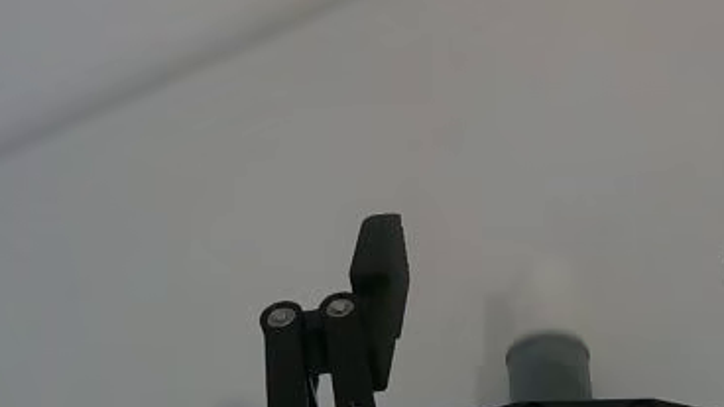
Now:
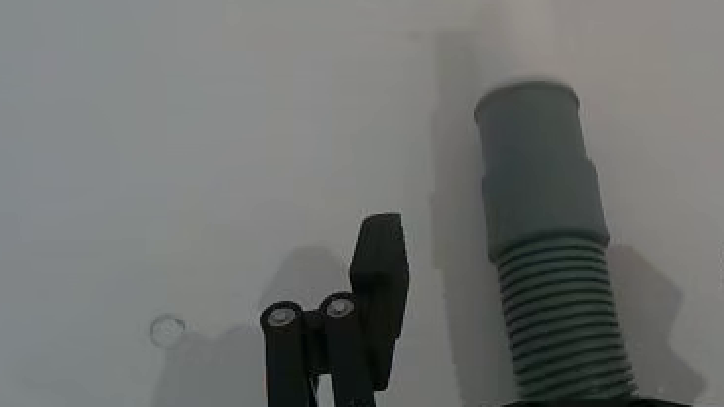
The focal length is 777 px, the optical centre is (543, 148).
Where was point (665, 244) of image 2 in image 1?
out of view
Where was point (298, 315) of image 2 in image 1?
on the gripper
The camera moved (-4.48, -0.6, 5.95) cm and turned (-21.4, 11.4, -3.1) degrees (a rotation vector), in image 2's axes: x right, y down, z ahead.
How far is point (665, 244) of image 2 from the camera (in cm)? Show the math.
Same point in image 1: out of view, so can't triangulate
Estimated depth ≈ 18.1 cm
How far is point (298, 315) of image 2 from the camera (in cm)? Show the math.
Same point in image 1: it moves with the camera, so can't triangulate
Estimated depth ≈ 14.5 cm
